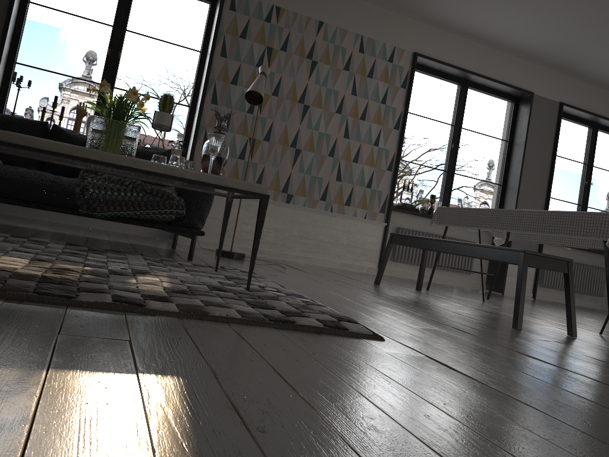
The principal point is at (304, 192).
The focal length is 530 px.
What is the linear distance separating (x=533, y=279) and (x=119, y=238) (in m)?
5.16

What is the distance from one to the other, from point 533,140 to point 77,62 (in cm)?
3257

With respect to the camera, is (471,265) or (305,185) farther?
(471,265)

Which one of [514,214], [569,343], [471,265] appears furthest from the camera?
[471,265]

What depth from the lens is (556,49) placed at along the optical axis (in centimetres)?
627

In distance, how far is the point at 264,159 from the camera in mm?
5500

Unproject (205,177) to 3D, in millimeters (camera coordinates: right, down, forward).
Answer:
(-437, -68, 2323)

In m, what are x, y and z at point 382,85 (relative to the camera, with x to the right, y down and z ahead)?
(0.89, -1.22, 6.01)

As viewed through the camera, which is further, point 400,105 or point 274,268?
point 400,105

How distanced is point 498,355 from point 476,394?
0.74m

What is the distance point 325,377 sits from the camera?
4.05 feet

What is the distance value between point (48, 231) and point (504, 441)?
363 cm

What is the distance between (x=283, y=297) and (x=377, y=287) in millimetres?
2026

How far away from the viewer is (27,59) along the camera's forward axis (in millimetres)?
32288

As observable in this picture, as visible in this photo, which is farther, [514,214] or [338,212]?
[338,212]

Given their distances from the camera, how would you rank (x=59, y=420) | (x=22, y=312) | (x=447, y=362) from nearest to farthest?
(x=59, y=420) < (x=22, y=312) < (x=447, y=362)

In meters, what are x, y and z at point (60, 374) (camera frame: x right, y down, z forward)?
(-0.43, 0.32, 0.94)

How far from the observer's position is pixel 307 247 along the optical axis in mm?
5664

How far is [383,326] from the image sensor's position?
2210mm

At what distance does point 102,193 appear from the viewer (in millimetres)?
3304

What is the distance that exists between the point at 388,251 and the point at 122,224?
2.66 metres

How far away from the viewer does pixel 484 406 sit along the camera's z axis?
123 cm

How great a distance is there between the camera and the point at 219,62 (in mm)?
5333
